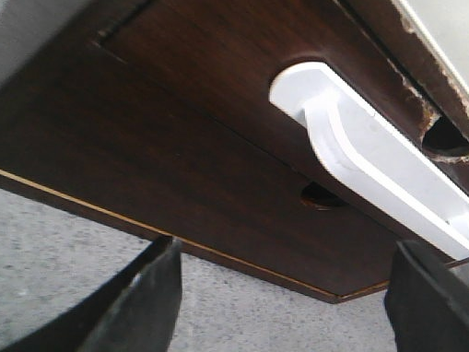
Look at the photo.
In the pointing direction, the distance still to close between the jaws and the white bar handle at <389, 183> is 89 millimetres.
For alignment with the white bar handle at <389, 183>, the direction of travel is right.
